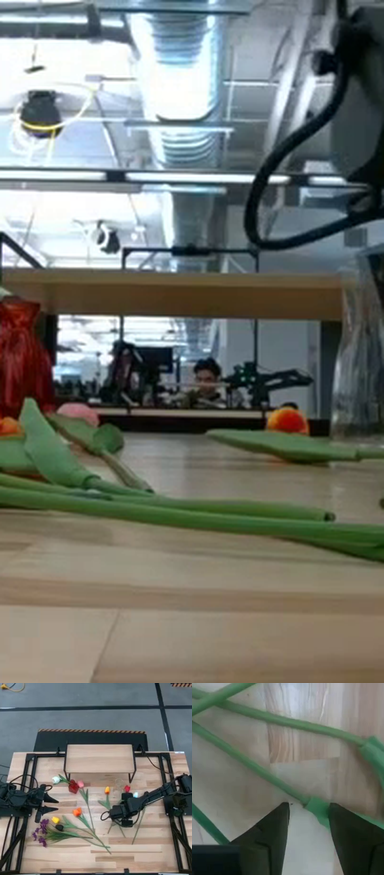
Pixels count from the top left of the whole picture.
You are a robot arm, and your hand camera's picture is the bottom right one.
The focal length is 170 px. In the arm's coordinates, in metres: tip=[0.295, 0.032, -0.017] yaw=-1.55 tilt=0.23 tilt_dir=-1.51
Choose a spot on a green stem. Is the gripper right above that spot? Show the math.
Green stem: at (251, 764)
Going straight down, the gripper lands at: (308, 809)
Offset right in the picture ≈ -0.033 m
Offset up in the picture ≈ 0.032 m
Picture right, in the arm's axes = (cos(yaw), sin(yaw)) = (cos(-1.55), sin(-1.55)) = (0.021, -1.000)
Picture up, in the arm's axes = (-sin(yaw), cos(yaw)) = (1.000, 0.021)
Move = offset right · picture right + offset up · picture up = -0.033 · (0.021, -1.000) + 0.032 · (1.000, 0.021) = (0.031, 0.034) m
New position = tip + move = (0.295, 0.032) + (0.031, 0.034) = (0.326, 0.066) m
Length of the move = √(0.031² + 0.034²) = 0.046 m
Lined up (within 0.02 m)? 0.046 ≥ 0.02, so no
